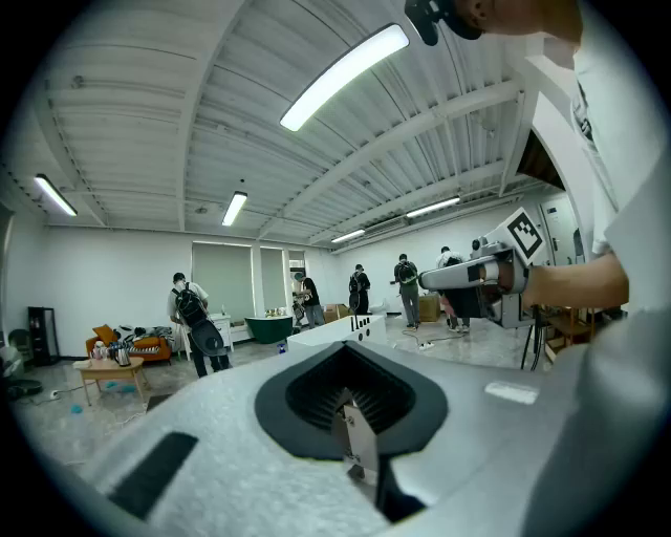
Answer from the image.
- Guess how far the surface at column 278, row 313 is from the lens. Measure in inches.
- Around 174.8 in
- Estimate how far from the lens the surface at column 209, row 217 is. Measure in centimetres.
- Around 283.3 cm
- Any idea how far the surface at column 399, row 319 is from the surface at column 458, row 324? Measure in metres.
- Around 1.822 m
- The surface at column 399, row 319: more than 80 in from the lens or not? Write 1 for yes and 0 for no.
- 1
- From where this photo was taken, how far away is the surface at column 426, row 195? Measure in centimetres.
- Around 286.6 cm
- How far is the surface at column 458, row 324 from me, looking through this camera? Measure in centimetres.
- Around 259.5 cm
